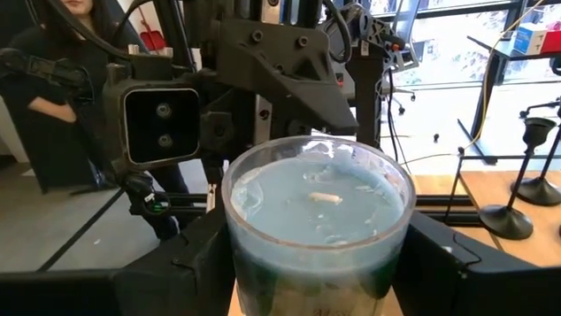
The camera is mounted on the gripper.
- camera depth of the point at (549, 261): 14.7 inches
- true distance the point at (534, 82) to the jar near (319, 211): 163.4 inches
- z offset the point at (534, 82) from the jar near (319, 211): 117.1 inches
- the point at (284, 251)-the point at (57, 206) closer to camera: The point at (284, 251)
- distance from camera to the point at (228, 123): 6.6 inches
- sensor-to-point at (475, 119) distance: 97.5 inches
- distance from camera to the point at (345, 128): 4.4 inches
